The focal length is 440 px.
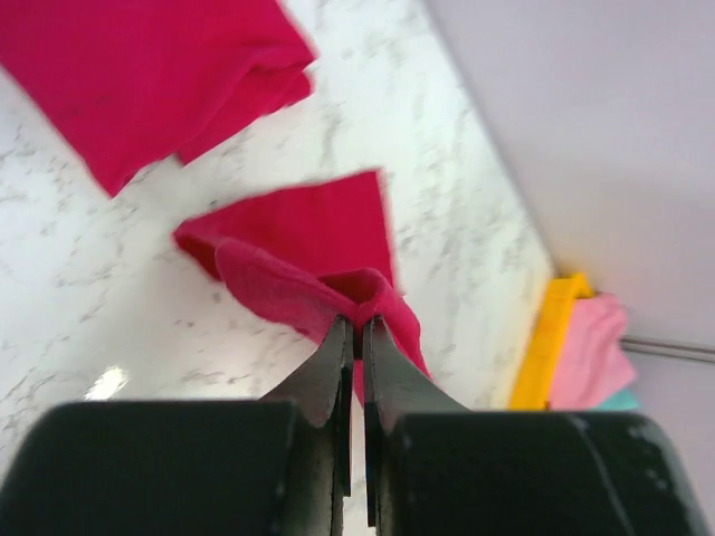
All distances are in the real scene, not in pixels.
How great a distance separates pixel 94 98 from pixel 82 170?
0.055 meters

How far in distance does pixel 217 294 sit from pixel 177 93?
0.576 feet

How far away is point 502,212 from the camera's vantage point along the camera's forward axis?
75.8cm

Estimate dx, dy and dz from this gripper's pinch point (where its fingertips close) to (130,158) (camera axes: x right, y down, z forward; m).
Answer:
(-0.173, -0.102, 0.175)

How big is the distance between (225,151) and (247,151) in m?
0.024

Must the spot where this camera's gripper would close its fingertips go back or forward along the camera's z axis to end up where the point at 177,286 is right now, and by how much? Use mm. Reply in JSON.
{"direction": "forward", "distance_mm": 234}

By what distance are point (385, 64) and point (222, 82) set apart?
0.271m

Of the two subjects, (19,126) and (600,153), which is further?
(600,153)

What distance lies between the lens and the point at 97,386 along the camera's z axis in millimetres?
343

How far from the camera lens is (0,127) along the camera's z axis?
29.7 cm

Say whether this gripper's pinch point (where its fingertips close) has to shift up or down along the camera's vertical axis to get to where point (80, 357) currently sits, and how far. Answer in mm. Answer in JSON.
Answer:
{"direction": "down", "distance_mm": 49}

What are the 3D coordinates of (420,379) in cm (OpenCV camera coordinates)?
(1.2, 2.2, 8.9)

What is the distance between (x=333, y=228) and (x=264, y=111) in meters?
0.141

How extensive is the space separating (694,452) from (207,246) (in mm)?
937

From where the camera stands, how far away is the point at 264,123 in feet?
1.430

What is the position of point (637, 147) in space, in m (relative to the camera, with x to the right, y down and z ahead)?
(0.390, -0.174, 0.618)

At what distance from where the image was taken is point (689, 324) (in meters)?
0.852

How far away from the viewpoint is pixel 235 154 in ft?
1.365

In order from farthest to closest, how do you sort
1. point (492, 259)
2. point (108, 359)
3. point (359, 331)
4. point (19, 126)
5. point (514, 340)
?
point (514, 340) > point (492, 259) > point (108, 359) > point (19, 126) > point (359, 331)

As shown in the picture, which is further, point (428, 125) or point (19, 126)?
point (428, 125)

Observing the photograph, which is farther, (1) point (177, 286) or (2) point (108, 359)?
(1) point (177, 286)

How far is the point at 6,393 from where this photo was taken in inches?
11.97

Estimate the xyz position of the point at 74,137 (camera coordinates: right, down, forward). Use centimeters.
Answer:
(-20.8, -9.5, 31.1)

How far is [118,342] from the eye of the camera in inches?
13.86

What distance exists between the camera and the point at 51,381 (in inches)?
12.67

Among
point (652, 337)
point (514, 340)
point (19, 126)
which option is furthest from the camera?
point (652, 337)

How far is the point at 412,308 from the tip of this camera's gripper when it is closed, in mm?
459
